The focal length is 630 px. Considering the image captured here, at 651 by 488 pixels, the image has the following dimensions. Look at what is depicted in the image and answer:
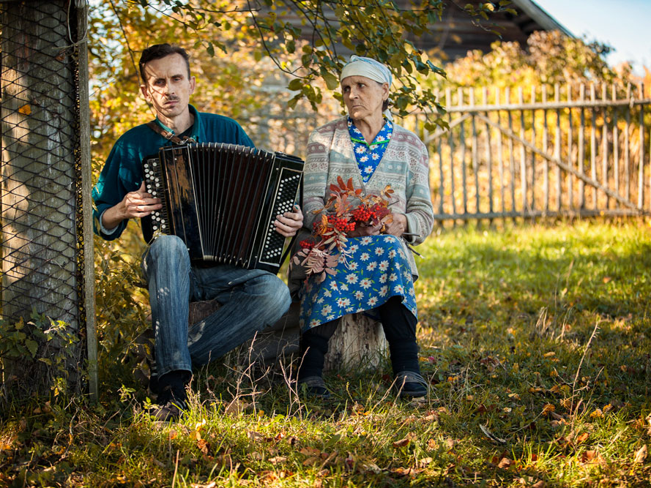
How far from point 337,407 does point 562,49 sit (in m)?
8.40

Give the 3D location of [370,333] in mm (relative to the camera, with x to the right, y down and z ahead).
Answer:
(258, 513, 3618)

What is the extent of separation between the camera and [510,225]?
26.4ft

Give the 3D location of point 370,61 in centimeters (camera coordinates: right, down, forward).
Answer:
(26, -103, 359)

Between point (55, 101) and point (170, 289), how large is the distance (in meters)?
1.07

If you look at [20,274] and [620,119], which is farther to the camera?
[620,119]

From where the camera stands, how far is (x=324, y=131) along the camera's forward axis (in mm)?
3729

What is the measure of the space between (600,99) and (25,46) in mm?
7126

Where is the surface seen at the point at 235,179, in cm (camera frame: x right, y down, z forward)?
(-47, -34, 332)

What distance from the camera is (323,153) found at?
3.66m

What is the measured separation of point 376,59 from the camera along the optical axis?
382 centimetres

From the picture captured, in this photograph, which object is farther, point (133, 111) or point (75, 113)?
point (133, 111)

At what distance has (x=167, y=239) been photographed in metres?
3.16

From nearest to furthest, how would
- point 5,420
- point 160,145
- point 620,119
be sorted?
point 5,420, point 160,145, point 620,119

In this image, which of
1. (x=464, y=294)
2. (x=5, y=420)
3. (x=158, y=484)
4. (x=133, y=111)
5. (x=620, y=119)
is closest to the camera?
(x=158, y=484)

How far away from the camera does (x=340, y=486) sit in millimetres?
2457

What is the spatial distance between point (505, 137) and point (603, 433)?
23.0 feet

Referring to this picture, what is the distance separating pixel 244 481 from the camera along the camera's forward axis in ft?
8.11

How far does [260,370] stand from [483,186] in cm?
732

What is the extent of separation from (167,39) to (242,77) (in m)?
0.89

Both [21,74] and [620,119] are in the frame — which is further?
[620,119]

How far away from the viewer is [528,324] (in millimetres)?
4680

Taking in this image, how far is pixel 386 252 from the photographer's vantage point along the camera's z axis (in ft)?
11.1
